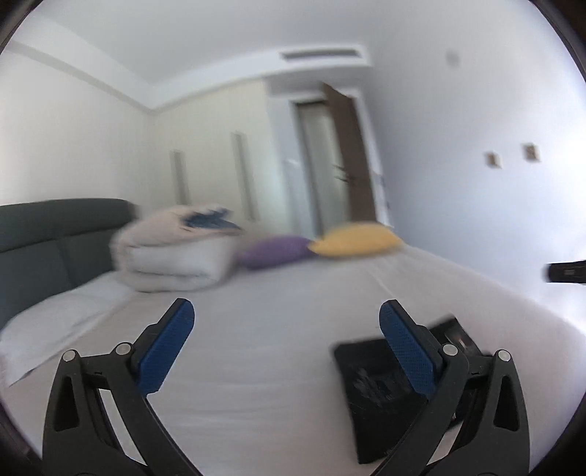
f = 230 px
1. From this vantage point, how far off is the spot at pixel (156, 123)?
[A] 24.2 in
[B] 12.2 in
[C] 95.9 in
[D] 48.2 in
C
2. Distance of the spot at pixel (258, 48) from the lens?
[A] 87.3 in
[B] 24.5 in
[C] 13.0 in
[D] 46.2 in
A
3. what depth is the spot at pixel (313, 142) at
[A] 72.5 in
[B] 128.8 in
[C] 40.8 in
B
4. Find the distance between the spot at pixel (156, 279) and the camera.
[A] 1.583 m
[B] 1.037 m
B
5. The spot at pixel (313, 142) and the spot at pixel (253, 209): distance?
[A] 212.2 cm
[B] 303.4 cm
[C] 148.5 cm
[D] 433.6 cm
C
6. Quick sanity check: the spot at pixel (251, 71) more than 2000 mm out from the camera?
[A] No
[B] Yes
B
